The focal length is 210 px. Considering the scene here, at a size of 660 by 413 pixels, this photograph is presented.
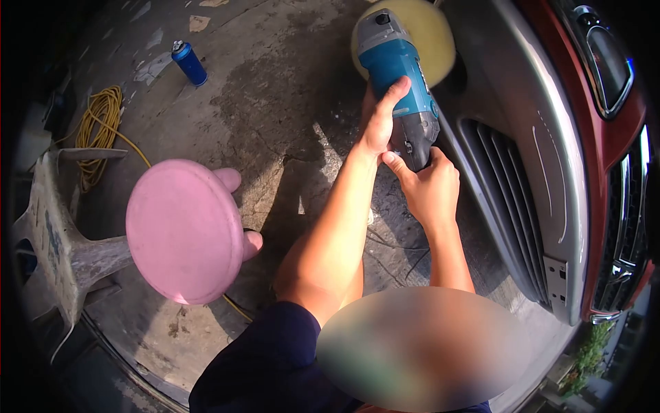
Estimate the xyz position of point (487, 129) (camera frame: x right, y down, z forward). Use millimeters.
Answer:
(318, -170, 342)

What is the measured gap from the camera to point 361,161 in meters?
0.309

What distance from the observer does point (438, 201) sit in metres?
0.265

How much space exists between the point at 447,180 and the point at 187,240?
1.445ft

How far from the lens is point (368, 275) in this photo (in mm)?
764

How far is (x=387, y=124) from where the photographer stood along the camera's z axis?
0.275 m

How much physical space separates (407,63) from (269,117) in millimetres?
481

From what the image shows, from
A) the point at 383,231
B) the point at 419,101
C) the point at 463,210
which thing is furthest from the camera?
the point at 463,210

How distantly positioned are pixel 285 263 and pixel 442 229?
1.100ft

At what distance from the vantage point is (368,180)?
0.326 meters

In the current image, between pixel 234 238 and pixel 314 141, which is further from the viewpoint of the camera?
pixel 314 141

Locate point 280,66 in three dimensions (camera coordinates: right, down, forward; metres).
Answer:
(-0.195, -0.486, 0.580)

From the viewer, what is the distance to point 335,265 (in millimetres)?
322

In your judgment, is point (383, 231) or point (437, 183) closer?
point (437, 183)

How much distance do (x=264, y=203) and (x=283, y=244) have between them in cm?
13.5

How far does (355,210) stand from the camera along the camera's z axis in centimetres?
32.5

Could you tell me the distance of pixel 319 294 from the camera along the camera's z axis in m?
0.296

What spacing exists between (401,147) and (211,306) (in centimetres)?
76.8

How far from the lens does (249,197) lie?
60.2cm

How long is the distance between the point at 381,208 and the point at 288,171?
12.70 inches

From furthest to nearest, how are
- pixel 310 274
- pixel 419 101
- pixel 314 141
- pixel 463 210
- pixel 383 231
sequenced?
pixel 463 210 → pixel 383 231 → pixel 314 141 → pixel 310 274 → pixel 419 101

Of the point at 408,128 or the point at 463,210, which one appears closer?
the point at 408,128

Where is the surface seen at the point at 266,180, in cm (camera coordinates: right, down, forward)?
(-21.5, -9.0, 61.1)
